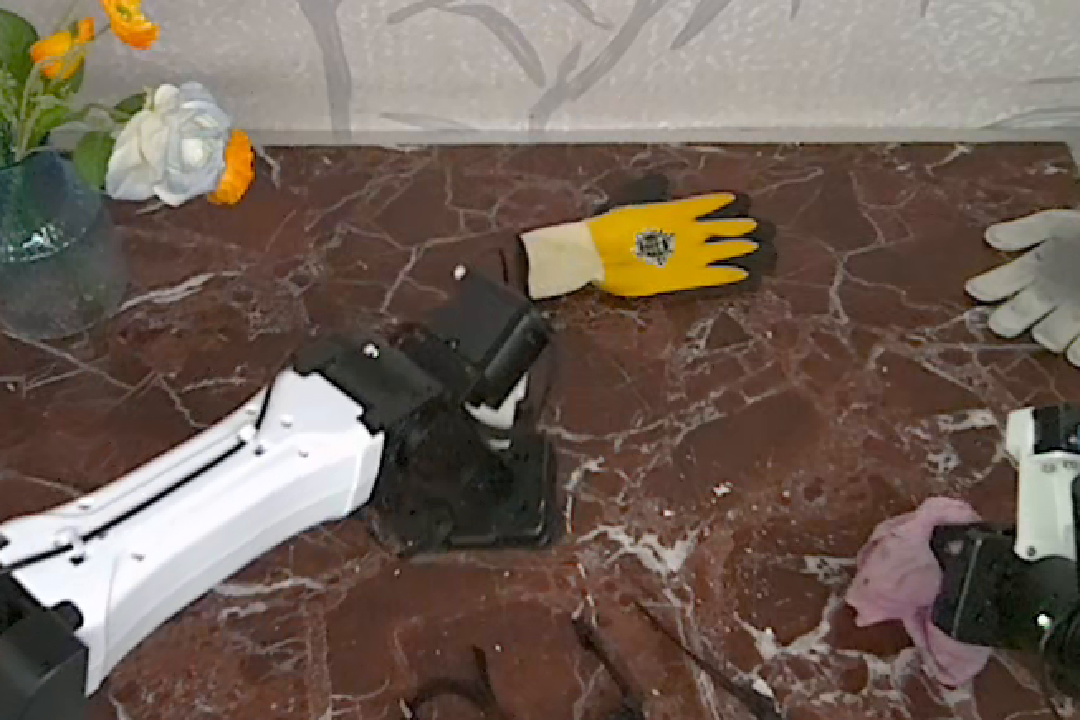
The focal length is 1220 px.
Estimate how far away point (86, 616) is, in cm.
46.0
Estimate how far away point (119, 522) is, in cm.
49.6
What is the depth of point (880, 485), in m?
0.99
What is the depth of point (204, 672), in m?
0.89
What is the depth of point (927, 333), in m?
1.08
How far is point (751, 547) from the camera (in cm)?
95.5
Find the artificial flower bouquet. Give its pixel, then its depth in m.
(166, 143), 0.832 m
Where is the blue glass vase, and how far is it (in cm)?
(50, 272), 102.4 cm
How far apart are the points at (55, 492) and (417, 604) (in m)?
0.31
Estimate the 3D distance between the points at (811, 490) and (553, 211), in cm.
36.0
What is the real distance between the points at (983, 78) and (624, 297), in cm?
45.4
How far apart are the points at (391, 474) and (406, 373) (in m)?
0.05
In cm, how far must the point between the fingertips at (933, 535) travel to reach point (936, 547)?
1.4
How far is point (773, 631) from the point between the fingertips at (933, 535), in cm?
16.6
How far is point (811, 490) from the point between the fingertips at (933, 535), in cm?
18.9
